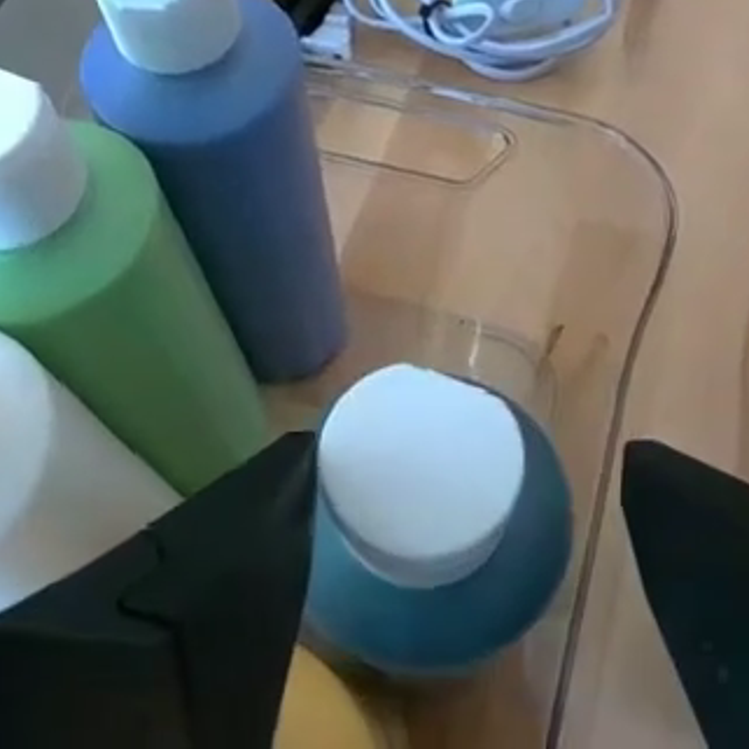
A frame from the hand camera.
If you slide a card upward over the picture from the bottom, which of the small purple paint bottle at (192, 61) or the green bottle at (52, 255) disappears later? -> the small purple paint bottle
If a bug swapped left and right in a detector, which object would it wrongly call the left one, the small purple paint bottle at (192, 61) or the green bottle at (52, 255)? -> the small purple paint bottle
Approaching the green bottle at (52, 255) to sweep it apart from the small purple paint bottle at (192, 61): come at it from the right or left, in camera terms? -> right
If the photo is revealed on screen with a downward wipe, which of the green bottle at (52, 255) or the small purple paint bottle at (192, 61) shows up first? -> the small purple paint bottle
